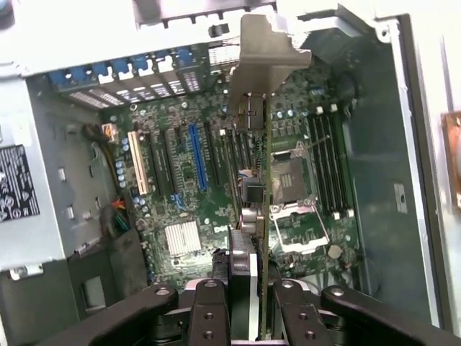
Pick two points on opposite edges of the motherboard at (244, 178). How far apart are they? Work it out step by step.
Physical size ≈ 31.1 cm
Opposite edges: (125, 197), (346, 162)
Size in the image = √((346 - 125)² + (197 - 162)²) = 224 px
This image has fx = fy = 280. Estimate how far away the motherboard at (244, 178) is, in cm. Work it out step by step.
Depth = focal length · physical size / size in the image = 280 · 31.1 / 224 = 38.9 cm
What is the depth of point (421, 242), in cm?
26.0
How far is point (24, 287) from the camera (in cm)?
25.2
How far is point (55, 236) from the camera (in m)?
0.251
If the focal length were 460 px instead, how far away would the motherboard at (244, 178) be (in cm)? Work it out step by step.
Depth = focal length · physical size / size in the image = 460 · 31.1 / 224 = 63.9 cm
